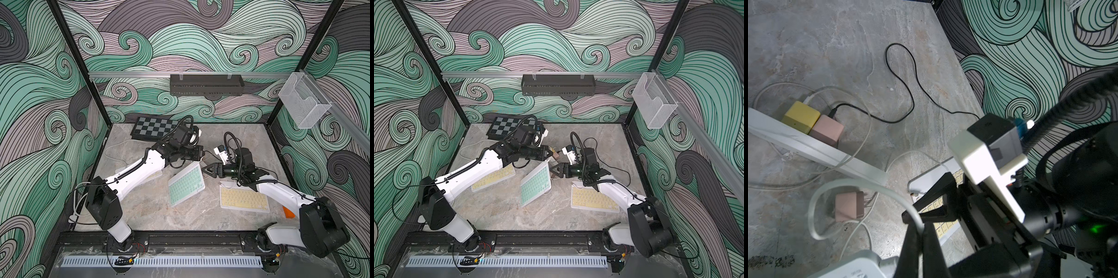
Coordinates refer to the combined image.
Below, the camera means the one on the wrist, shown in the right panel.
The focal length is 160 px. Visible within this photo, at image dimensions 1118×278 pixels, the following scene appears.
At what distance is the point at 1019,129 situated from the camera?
5.48 inches

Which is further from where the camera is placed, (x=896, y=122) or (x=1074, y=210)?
(x=896, y=122)

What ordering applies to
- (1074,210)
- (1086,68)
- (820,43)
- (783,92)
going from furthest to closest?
(1086,68), (820,43), (783,92), (1074,210)

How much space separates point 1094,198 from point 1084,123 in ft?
1.490

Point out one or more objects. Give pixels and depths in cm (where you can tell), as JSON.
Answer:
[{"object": "loose pink adapter", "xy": [849, 207], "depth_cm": 24.9}, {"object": "white cable", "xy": [853, 183]}, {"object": "power strip", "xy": [807, 144], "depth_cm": 21.9}, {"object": "yellow adapter", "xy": [801, 116], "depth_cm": 23.7}]

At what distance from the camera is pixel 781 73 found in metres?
0.259

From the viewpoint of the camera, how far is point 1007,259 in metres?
0.122

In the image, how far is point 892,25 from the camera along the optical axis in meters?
0.439

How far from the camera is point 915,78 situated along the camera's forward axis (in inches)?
17.22

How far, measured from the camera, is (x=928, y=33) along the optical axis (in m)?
0.522

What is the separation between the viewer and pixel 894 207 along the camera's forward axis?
0.315m

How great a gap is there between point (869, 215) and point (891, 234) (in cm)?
5.8

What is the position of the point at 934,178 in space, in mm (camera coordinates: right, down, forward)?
(2, 90, 385)

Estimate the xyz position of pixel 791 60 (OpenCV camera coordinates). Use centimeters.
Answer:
(-27.0, -14.0, 27.2)

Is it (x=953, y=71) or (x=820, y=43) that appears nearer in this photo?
(x=820, y=43)

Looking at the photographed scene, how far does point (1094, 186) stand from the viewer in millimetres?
146

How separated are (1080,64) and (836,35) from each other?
0.612m

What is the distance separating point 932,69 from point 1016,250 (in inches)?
18.30
